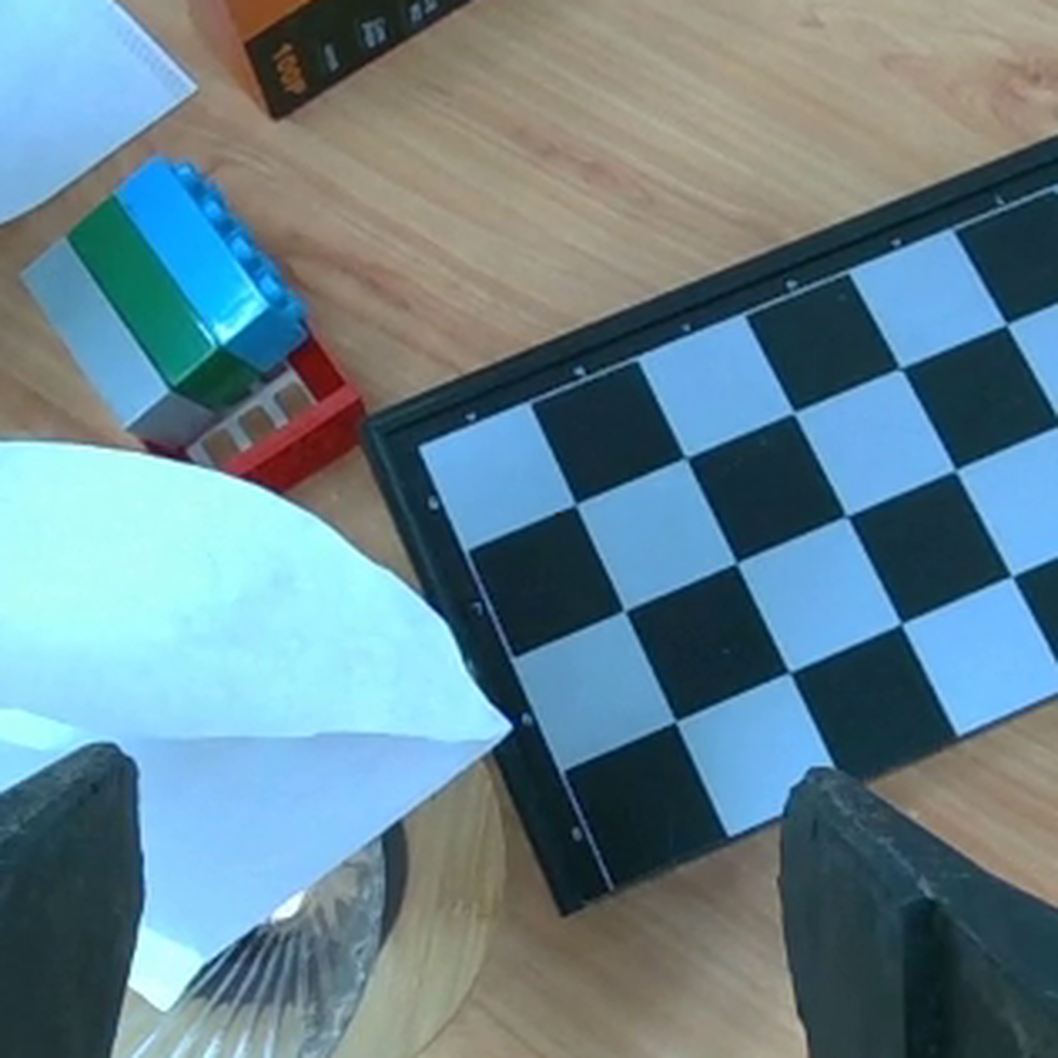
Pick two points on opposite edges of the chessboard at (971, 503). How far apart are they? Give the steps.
Real size ≈ 15.7 cm
Edge pixels: (850, 226), (1056, 698)
Size in pixels = √((1056 − 850)² + (698 − 226)²) = 515 px
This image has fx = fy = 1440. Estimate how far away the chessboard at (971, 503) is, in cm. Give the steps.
Depth = focal length × real size / size in pixels = 1440 × 15.7 / 515 = 43.9 cm
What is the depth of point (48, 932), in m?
0.119
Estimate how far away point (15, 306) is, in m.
0.492
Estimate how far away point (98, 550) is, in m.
0.214
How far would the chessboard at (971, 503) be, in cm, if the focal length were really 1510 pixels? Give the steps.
Depth = focal length × real size / size in pixels = 1510 × 15.7 / 515 = 46.0 cm
